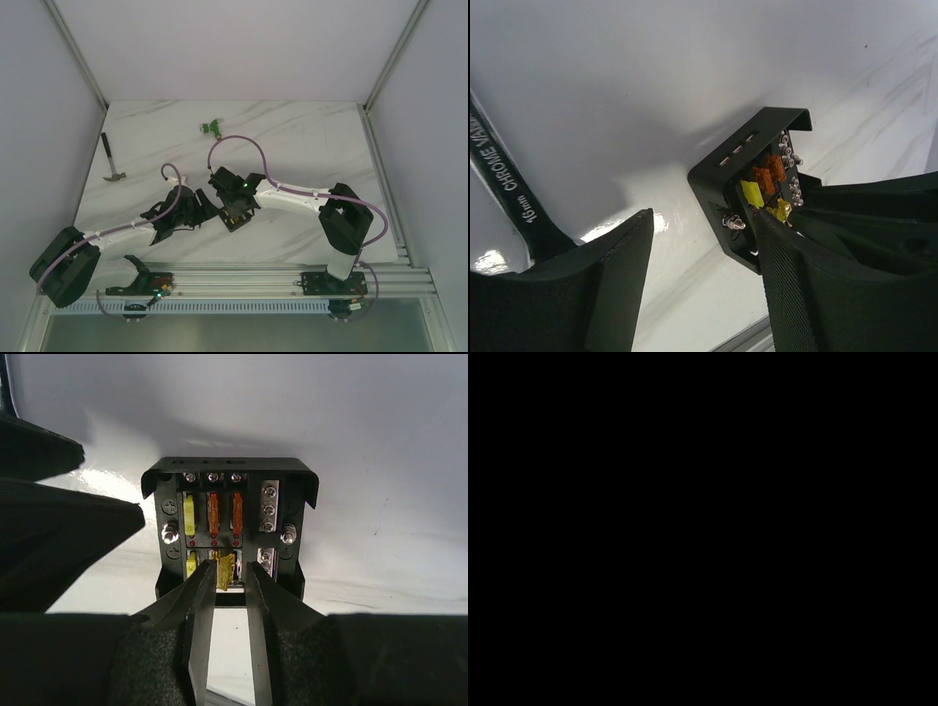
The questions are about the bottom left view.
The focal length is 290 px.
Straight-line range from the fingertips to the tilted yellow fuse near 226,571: 1.5 centimeters.
